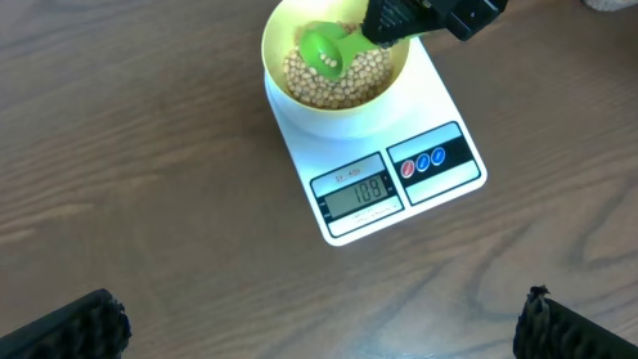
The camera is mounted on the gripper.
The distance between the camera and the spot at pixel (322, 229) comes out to 35.9 cm.
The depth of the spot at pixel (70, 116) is 43.0 cm.
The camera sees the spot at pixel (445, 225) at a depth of 36.5 cm.
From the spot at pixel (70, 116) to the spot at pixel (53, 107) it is 2.4 cm.
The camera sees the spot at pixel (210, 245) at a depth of 38.2 cm.
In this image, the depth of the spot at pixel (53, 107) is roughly 43.5 cm.
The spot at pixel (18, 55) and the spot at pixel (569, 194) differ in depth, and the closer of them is the spot at pixel (569, 194).
